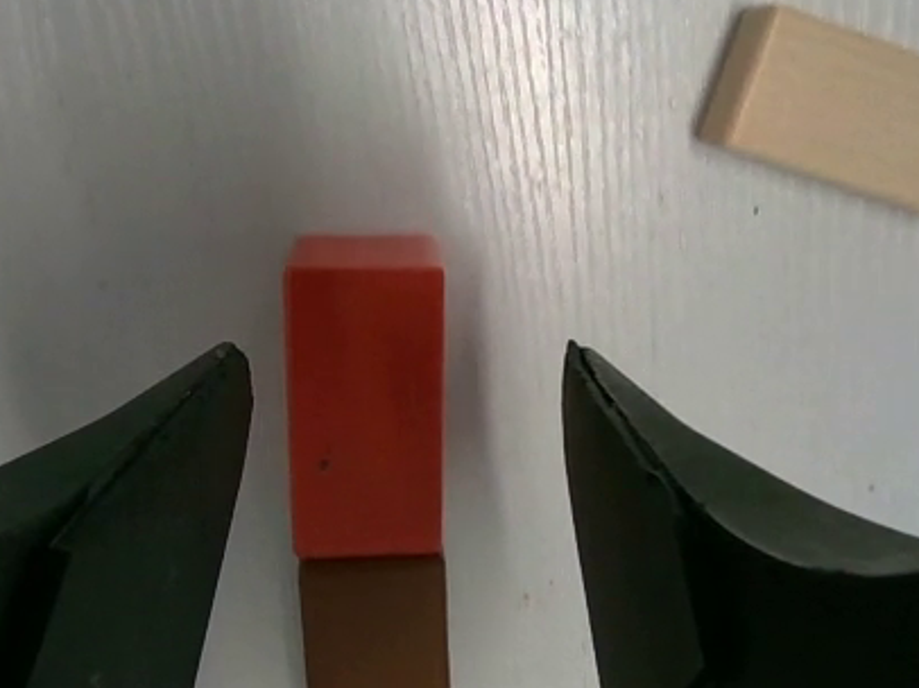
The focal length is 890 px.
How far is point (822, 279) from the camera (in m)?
0.201
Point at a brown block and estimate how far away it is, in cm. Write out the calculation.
Position in the image: (376, 673)
Edge pixels: (306, 679), (449, 675)
Span in the image = √((449 − 306)² + (679 − 675)²) = 143 px
Actual span ≈ 2.9 cm
Distance = focal length × actual span ÷ span in the image = 890 × 2.9 ÷ 143 = 18.0 cm
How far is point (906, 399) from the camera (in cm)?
21.1
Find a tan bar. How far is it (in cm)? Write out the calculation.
Position in the image: (861, 112)
Edge pixels: (833, 187), (884, 42)
Span in the image = √((884 − 833)² + (187 − 42)²) = 154 px
Actual span ≈ 3.0 cm
Distance = focal length × actual span ÷ span in the image = 890 × 3.0 ÷ 154 = 17.3 cm
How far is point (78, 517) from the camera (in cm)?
8.0
